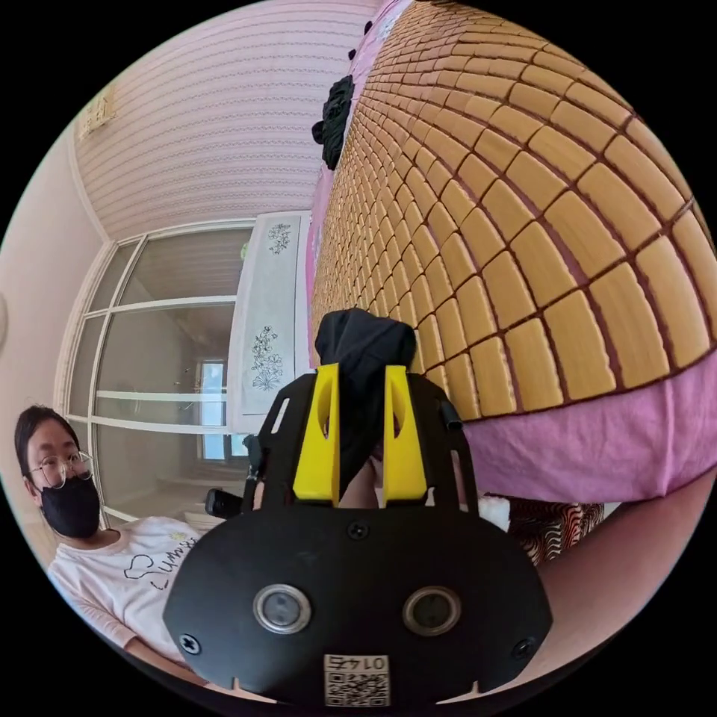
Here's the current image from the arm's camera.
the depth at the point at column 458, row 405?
About 113 mm.
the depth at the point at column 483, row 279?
About 94 mm.
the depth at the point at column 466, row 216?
About 99 mm.
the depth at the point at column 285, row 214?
About 1443 mm.
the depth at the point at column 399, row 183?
About 167 mm.
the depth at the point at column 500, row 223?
About 77 mm.
